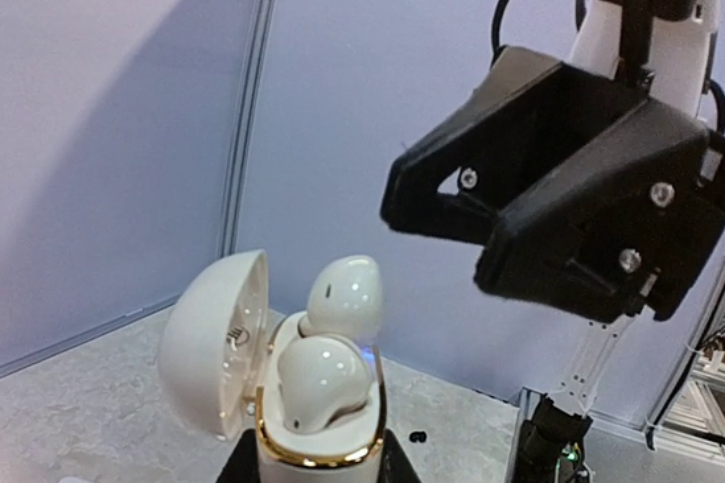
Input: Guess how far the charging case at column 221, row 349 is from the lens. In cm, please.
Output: 7 centimetres
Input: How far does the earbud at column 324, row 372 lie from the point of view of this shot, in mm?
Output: 68 millimetres
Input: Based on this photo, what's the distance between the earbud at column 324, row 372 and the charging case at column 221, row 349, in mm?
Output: 18 millimetres
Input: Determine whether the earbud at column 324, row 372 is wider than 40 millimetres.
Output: No
